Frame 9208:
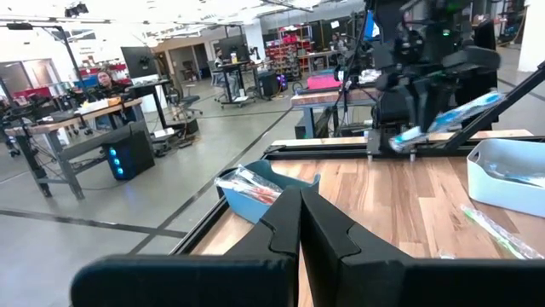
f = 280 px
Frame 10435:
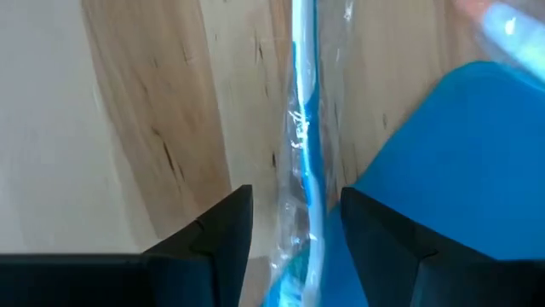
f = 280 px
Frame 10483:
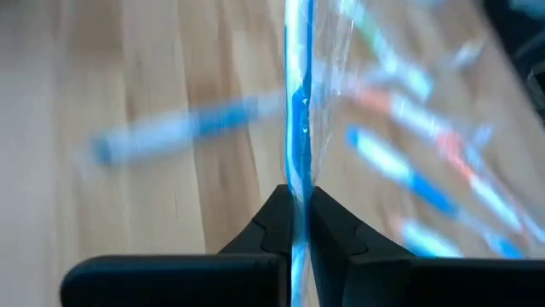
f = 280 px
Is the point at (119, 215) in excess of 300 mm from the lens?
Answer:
No
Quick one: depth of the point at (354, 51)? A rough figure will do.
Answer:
The depth is 281 mm.
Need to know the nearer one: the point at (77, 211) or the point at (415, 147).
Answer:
That's the point at (77, 211).
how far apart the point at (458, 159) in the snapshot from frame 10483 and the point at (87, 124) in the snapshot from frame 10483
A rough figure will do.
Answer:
Around 313 mm, point to point.
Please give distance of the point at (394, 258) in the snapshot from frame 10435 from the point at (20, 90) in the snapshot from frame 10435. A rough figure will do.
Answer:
Around 139 mm, point to point.
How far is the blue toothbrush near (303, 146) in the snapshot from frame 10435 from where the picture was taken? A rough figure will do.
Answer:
112 mm or so.
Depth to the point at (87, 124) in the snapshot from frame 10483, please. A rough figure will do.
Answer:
Around 185 mm.
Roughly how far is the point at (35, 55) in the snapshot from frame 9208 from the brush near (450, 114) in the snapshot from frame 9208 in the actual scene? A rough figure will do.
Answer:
roughly 5416 mm
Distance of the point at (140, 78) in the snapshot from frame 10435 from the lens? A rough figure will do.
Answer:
About 105 mm from the camera.
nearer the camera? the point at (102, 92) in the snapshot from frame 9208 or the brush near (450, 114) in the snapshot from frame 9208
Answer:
Going with the brush near (450, 114) in the snapshot from frame 9208.
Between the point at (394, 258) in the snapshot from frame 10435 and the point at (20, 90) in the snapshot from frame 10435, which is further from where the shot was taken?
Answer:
the point at (20, 90) in the snapshot from frame 10435
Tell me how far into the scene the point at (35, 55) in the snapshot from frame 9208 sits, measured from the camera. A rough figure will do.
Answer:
Maybe 4013 mm.
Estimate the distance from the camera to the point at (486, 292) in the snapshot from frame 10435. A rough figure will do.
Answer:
Close to 43 mm.
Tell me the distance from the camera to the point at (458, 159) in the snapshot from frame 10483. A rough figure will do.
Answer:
It's about 261 mm away.
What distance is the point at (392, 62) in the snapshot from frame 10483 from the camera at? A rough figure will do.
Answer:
Estimated at 289 mm.
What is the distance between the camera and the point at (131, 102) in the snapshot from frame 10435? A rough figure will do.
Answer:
Approximately 106 mm.
